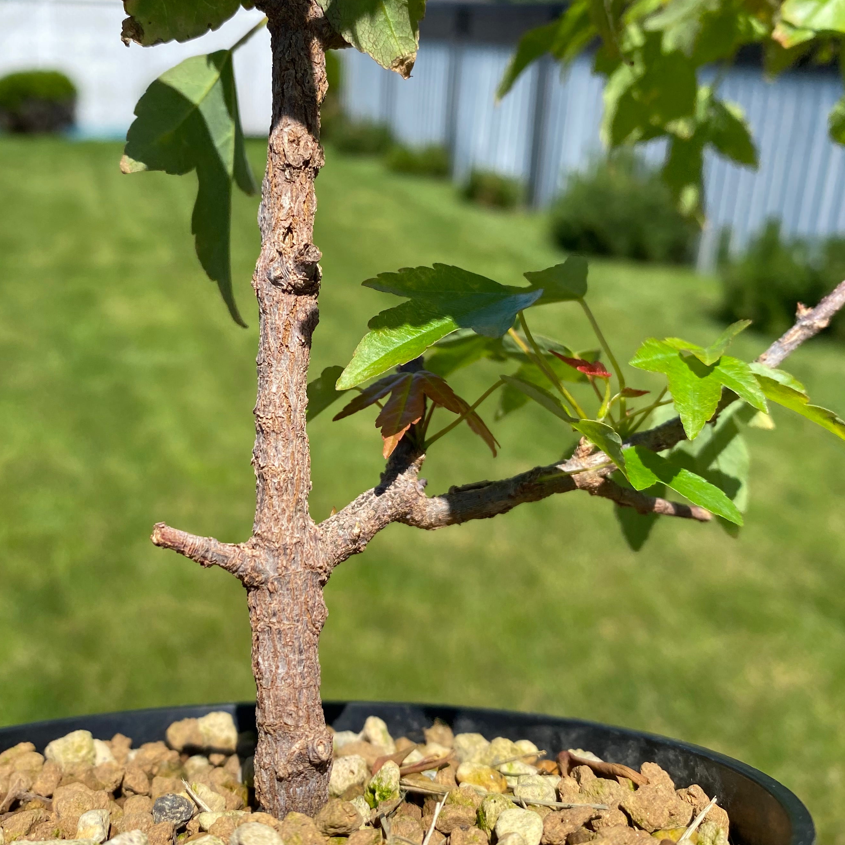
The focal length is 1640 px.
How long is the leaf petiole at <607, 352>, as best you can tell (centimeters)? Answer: The maximum extent of the leaf petiole at <607, 352> is roughly 3 cm.
